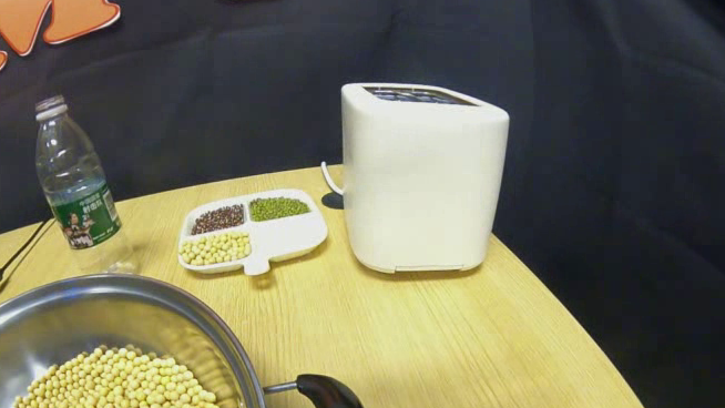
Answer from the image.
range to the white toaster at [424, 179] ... 25.9 cm
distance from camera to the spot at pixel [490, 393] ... 18.6 cm
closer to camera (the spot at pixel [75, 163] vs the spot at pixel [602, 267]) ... the spot at pixel [75, 163]
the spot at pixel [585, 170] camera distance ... 57.6 cm
